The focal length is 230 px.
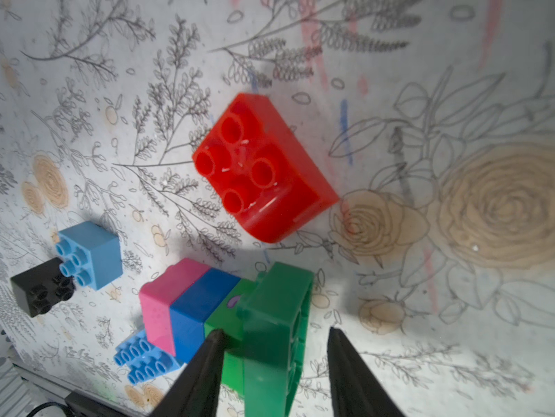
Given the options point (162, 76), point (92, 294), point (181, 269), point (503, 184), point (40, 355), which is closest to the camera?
point (503, 184)

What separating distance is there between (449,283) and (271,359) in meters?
0.071

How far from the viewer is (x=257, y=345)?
91mm

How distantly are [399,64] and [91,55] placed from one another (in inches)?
5.67

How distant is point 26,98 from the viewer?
15.2 cm

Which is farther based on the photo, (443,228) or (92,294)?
(92,294)

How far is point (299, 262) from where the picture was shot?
10.8 cm

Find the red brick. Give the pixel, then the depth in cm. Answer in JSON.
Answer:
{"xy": [258, 166], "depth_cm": 7.5}

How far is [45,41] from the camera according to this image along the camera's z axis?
12.8 centimetres

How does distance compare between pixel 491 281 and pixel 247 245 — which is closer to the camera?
pixel 491 281

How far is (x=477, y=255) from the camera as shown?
79mm

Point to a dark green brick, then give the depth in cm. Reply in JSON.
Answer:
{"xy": [277, 318], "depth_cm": 8.6}

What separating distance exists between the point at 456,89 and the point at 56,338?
1.399 feet

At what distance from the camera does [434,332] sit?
0.306ft

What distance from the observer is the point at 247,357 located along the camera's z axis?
95 mm

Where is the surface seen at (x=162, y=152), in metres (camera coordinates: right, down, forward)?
(-0.059, -0.027, 0.120)

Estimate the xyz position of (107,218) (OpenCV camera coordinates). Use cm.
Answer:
(-11.6, 0.7, 15.9)

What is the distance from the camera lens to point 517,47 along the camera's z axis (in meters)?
0.061

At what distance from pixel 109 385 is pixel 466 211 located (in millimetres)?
360
